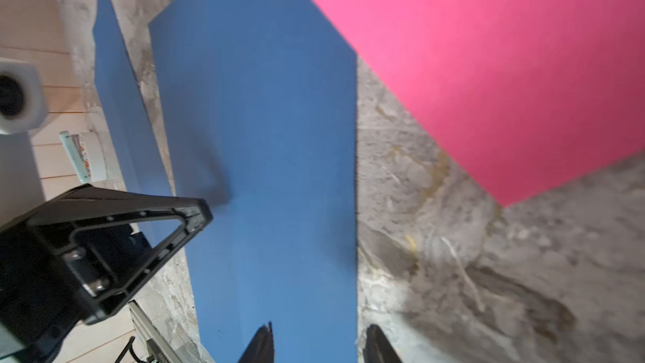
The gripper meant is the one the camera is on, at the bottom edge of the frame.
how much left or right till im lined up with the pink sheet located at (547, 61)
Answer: right by 5.1 centimeters
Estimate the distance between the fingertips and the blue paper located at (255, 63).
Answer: 12.0 centimeters
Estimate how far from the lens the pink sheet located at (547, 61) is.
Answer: 6.0 centimeters
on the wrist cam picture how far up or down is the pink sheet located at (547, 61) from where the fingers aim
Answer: up by 8.6 centimeters
